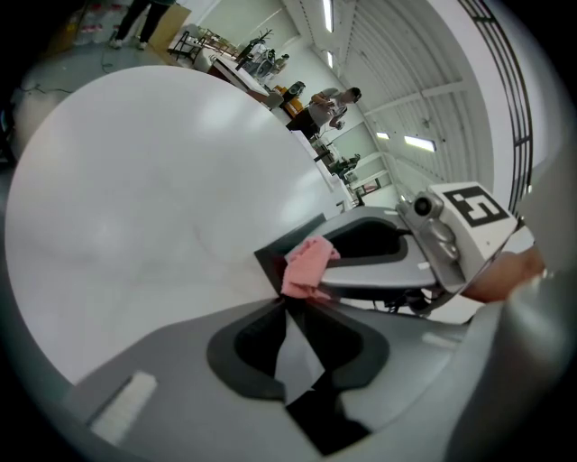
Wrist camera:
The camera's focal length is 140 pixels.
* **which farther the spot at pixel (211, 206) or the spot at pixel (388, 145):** The spot at pixel (388, 145)
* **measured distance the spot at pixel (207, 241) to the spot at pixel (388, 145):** 6.647 m
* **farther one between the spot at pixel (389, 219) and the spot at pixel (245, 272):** The spot at pixel (389, 219)
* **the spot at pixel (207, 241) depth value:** 0.085 m
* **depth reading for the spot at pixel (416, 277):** 0.081 m
